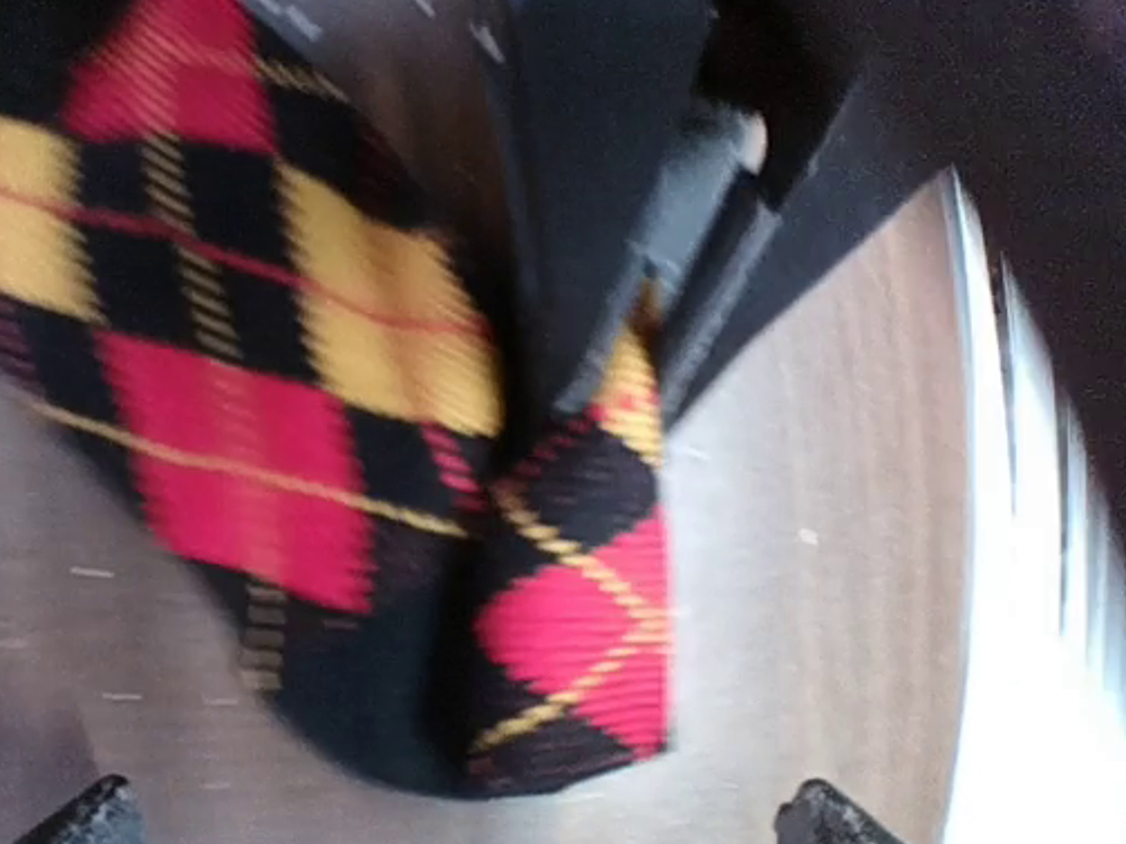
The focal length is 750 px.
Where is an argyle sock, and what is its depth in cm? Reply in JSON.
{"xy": [117, 180], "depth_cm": 11.2}
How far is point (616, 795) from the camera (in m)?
0.139
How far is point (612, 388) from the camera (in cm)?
10.2
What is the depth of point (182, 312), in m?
0.116
